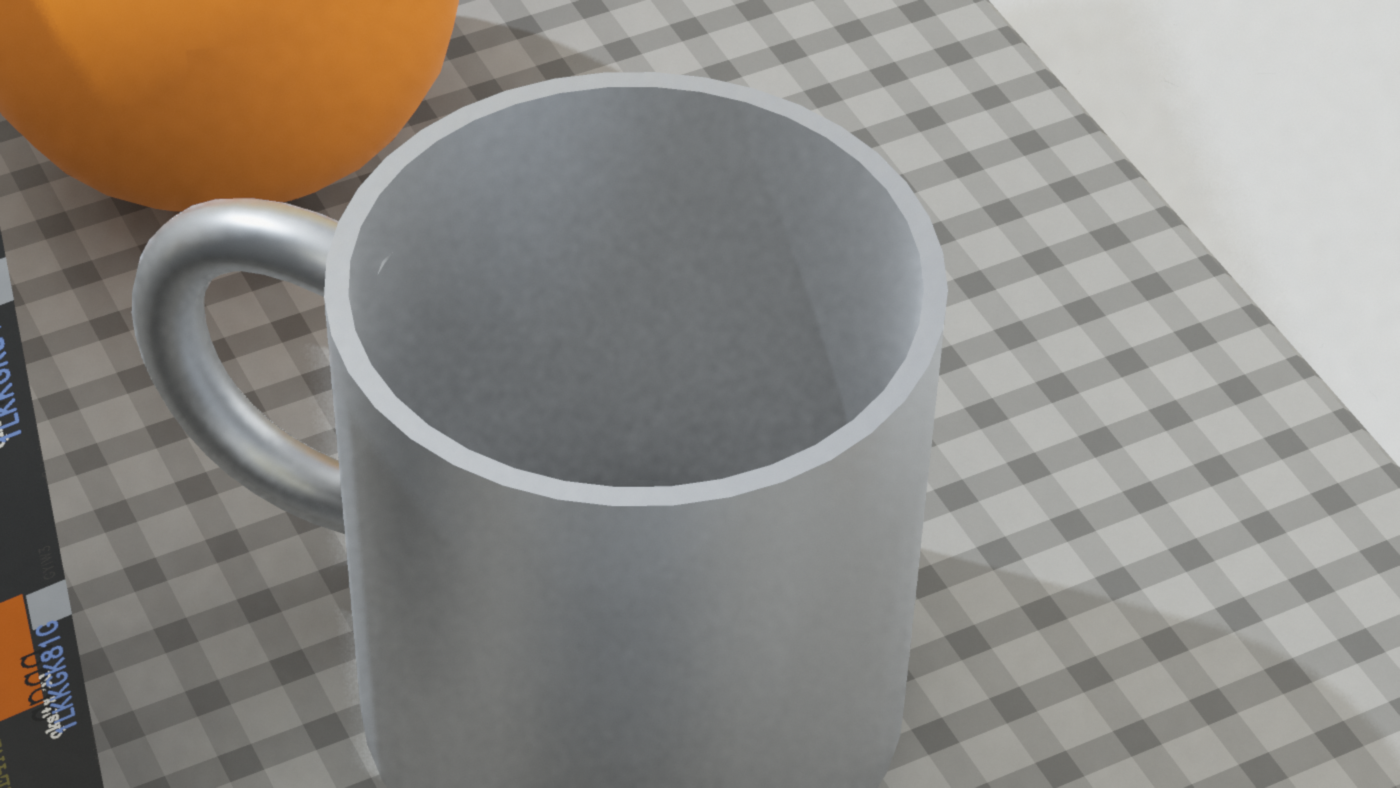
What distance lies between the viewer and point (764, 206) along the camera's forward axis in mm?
442

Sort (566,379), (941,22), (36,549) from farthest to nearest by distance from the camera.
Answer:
(941,22)
(566,379)
(36,549)

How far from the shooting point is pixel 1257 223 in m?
1.491

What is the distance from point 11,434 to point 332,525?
9.9 cm

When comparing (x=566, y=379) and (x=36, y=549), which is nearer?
(x=36, y=549)

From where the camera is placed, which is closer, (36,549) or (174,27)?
(36,549)

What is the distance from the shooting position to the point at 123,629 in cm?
47.2

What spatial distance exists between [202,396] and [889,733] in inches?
4.21

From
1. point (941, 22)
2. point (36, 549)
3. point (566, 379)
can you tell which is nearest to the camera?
point (36, 549)

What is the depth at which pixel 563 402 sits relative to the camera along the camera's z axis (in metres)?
0.474

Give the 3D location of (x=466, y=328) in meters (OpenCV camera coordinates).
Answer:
(-0.033, -0.009, 0.453)

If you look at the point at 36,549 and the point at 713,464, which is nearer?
the point at 36,549

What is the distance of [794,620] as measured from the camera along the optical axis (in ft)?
1.328

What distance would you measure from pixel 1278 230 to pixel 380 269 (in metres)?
1.108

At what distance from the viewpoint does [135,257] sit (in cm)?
52.6

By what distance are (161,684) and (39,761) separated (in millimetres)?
59

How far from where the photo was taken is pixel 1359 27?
159.0 cm

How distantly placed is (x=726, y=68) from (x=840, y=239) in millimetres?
131

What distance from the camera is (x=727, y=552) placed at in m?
0.389

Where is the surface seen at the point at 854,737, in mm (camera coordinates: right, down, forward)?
(21, 46, 435)

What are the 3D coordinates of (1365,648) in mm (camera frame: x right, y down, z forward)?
(97, 37, 474)

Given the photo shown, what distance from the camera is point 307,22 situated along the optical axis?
1.595 ft

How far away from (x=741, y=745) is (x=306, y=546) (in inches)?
3.71
